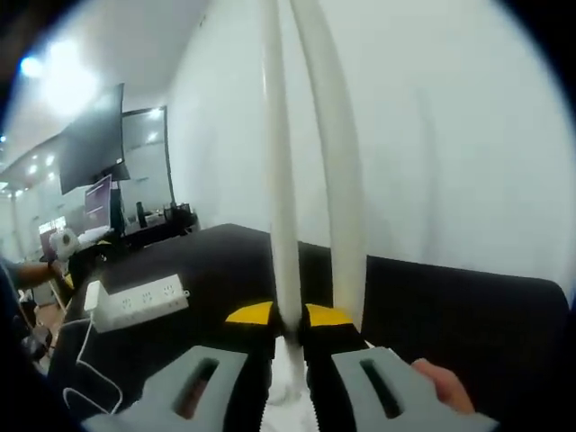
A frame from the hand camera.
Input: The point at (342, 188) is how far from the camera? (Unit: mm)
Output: 81
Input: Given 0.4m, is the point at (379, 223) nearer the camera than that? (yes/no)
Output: Yes.
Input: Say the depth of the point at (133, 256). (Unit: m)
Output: 0.554
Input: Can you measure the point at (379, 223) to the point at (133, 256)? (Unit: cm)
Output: 82.8
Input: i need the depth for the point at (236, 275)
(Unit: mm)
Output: 366
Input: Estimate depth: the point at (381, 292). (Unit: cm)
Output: 24.2
